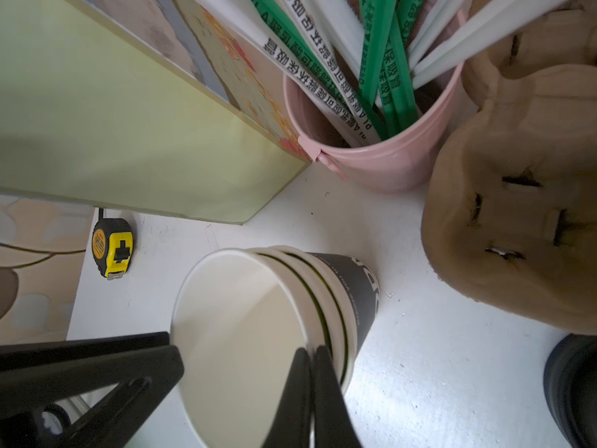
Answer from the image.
(1) What's the length of the vector from the surface at (x=34, y=190) to the brown pulp carrier at pixel (x=546, y=213)? I need it in centimetres. Roughly is fine. Answer in a sentence.
Solution: It's about 30cm.
(2) What's the z-distance of the brown pulp carrier at pixel (x=546, y=213) from the camera? I need it in centimetres. Roughly is fine. Tell me briefly.
Solution: Roughly 15cm.
(3) Camera-to-surface at (x=454, y=26) range? I need it in centimetres. Roughly is fine. Answer in a sentence.
Solution: I'd estimate 11cm.
(4) Please report the distance between the lens and the surface at (x=34, y=190). I need it in centimetres. Roughly is fine. Tell me briefly.
Solution: Somewhere near 14cm.
